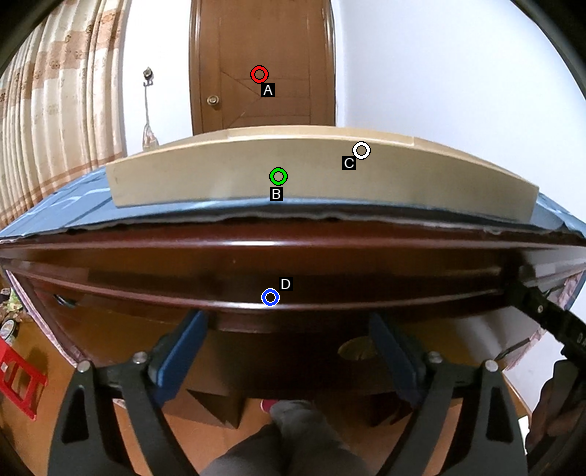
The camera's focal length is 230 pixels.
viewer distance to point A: 0.918 m.
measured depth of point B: 0.089 m.
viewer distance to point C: 0.079 m.
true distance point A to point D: 1.262 m.
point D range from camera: 0.086 m.
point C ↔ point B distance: 0.035 m.
